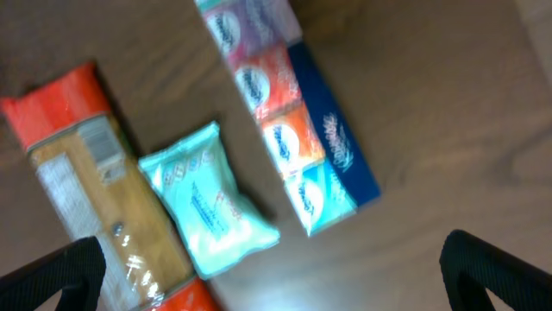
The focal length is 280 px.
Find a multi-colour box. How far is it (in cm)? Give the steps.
Location: (293, 121)
Opposite edges: (254, 117), (325, 83)
Apparent size = √((325 - 254)² + (117 - 83)²) = 79 px
Actual size ≈ 6.8 cm
Distance from the camera = focal length · actual size / apparent size = 280 · 6.8 / 79 = 24.1 cm
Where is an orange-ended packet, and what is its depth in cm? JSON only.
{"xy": [78, 173], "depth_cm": 25.9}
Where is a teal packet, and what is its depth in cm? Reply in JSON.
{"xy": [203, 203], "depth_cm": 26.2}
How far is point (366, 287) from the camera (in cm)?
29.5
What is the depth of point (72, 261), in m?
0.08
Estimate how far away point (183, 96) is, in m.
0.29
